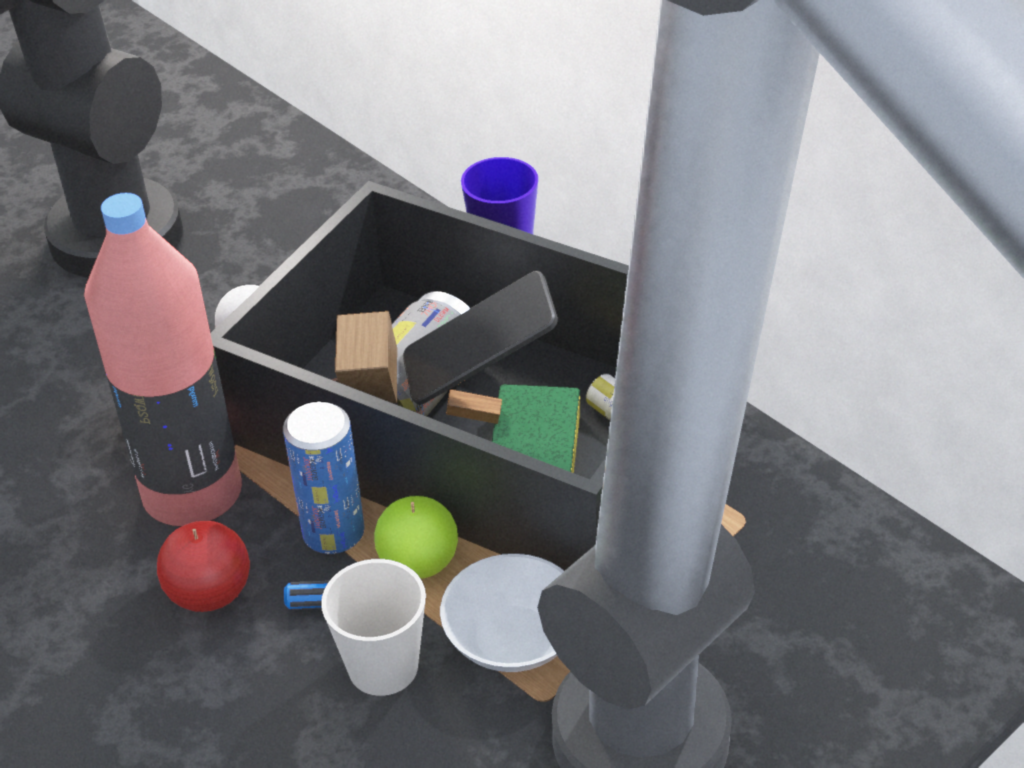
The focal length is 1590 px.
Kindly provide the distance between the point at (x=582, y=95) and the bowl located at (x=500, y=612). I need it in m.
The point at (x=582, y=95) and the bowl located at (x=500, y=612) sit about 0.79 meters from each other.
Estimate depth: the bowl located at (x=500, y=612). I need it in m.
The range from the camera to the bowl located at (x=500, y=612) is 1.29 meters.
Depth estimate for the can located at (x=324, y=477), please. I need it in m.
The estimated depth of the can located at (x=324, y=477) from the camera is 1.28 meters.
please estimate depth for the phone located at (x=479, y=337)
I need it in m.
The depth at the phone located at (x=479, y=337) is 1.36 meters.
Say the depth of the point at (x=582, y=95). I need it in m.
Looking through the camera, the point at (x=582, y=95) is about 1.87 meters away.
